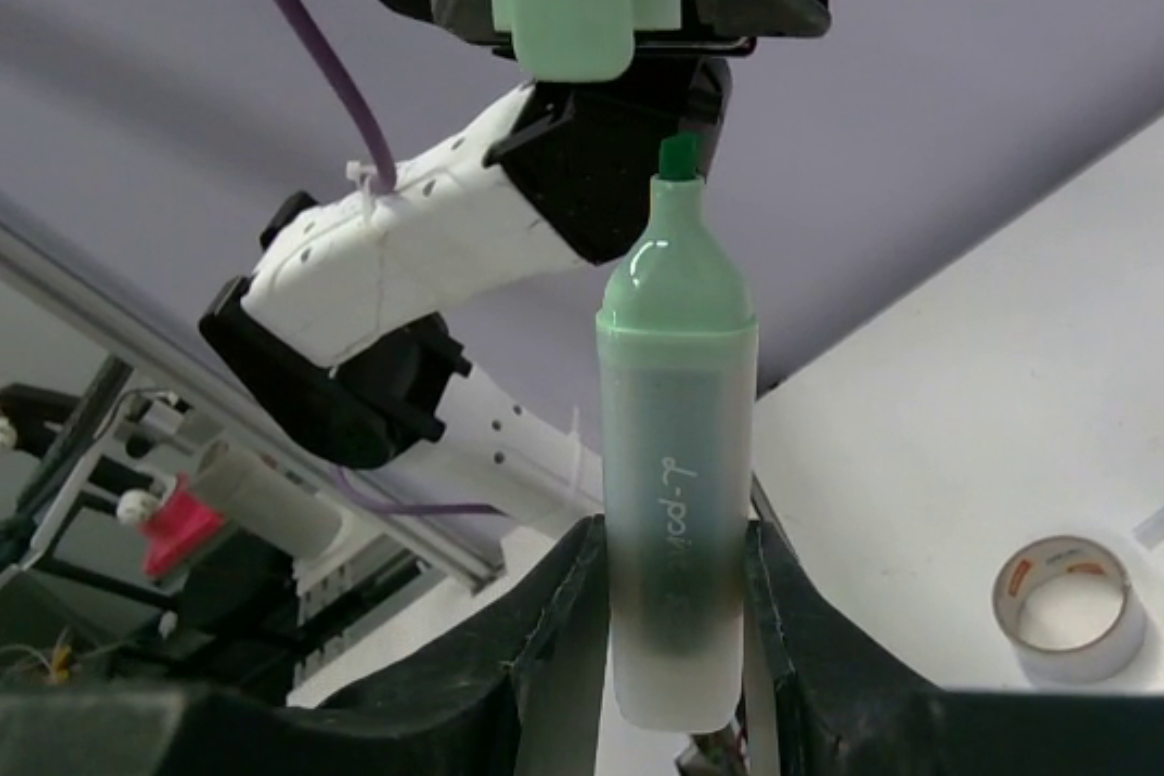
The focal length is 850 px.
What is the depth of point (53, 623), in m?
2.243
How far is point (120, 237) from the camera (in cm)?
64.1
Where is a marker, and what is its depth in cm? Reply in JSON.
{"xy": [675, 501], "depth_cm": 13.5}
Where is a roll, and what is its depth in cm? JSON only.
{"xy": [1067, 608], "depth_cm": 57.0}
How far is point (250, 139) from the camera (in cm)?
63.1
